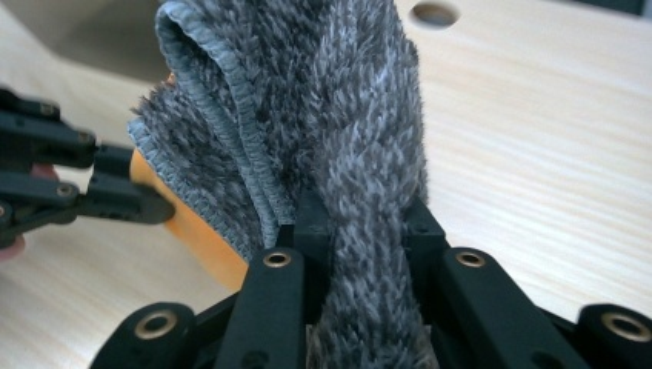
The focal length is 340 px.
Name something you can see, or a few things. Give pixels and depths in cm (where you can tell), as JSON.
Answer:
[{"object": "toy", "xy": [208, 248]}, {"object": "grey cloth", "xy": [346, 129], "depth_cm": 8.4}]

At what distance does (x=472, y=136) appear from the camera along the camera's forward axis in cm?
26.9

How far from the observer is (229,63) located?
8.6cm

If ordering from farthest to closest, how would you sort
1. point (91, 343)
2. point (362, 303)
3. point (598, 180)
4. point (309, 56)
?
point (598, 180) → point (91, 343) → point (309, 56) → point (362, 303)

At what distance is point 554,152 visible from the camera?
26.0cm

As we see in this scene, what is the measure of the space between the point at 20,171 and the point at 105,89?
0.538ft

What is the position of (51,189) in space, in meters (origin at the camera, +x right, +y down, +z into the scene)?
(-0.115, 0.002, 0.140)

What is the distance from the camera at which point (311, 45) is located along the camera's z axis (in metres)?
0.095

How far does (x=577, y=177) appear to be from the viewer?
0.248 meters

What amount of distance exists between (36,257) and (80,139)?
4.32 inches

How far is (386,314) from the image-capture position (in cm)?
7.1

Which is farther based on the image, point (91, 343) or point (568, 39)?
point (568, 39)

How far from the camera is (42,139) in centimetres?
15.7

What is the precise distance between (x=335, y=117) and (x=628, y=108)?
1.074ft

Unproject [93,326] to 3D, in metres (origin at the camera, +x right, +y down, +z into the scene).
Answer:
(-0.137, 0.084, 0.195)

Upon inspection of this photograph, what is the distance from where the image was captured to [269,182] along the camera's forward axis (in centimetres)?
9.8

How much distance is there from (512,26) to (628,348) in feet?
1.239

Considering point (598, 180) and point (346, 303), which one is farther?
point (598, 180)
